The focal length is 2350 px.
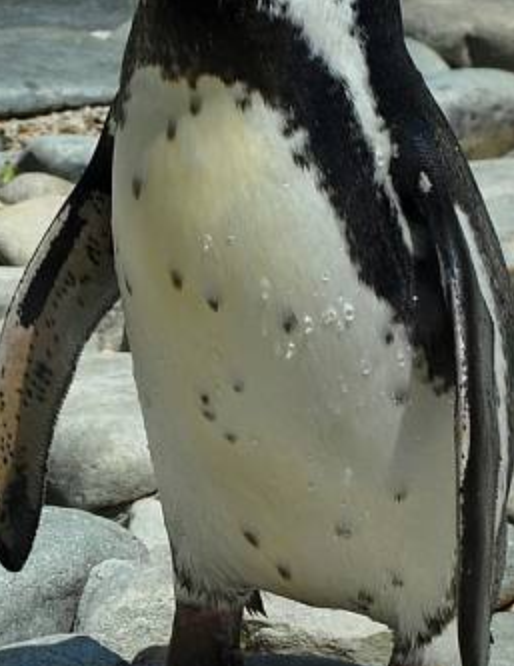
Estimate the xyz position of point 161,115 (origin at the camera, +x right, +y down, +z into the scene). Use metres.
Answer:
(-0.10, -0.23, 2.51)

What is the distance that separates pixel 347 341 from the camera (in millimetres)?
2510

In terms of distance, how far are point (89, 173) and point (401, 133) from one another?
0.43 meters

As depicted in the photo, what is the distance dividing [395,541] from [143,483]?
975mm

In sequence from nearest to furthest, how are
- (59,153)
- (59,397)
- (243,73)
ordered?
(243,73) < (59,397) < (59,153)

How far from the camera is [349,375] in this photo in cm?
253

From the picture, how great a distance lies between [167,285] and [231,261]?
10 centimetres

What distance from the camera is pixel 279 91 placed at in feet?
8.05

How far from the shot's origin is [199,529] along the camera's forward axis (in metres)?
2.77

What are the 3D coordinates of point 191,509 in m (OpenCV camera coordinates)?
(-0.08, 0.20, 2.76)

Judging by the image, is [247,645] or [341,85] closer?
[341,85]

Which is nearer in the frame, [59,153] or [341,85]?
[341,85]

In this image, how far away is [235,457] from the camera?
2.63 metres

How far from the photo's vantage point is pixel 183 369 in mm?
2598

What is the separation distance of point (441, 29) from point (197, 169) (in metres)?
3.33

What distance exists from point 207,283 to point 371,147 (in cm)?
23

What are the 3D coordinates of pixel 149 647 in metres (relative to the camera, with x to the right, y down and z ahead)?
(-0.14, 0.41, 3.11)

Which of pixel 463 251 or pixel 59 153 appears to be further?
pixel 59 153

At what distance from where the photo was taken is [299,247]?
248cm

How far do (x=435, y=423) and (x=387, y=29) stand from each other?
43cm

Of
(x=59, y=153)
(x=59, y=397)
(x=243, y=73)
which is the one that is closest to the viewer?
(x=243, y=73)

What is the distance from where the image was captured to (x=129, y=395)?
3.74 m

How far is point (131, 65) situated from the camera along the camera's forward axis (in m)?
2.56
